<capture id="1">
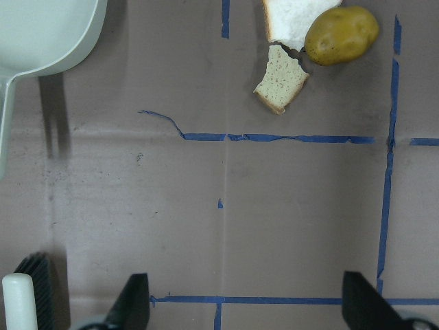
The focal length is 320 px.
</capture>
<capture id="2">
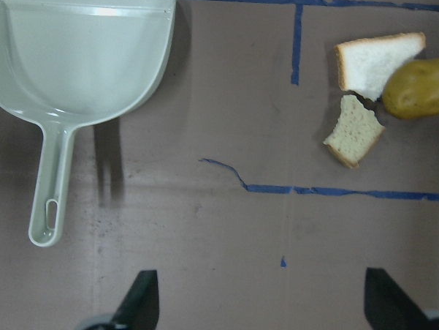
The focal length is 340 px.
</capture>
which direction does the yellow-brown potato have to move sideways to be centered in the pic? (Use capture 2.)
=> left
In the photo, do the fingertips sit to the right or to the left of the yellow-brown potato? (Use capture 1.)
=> left
